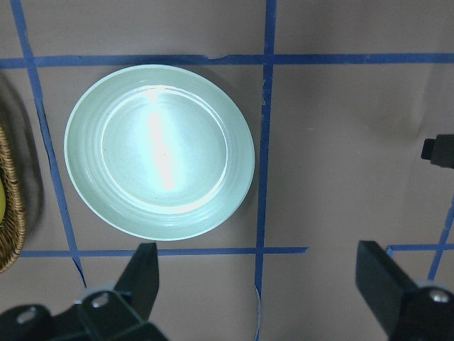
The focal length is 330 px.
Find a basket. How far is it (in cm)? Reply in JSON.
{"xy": [13, 223], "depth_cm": 37.8}
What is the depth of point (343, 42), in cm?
32.7
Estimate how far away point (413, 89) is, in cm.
34.8
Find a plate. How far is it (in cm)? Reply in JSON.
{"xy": [159, 154], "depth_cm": 36.5}
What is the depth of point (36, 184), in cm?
38.2
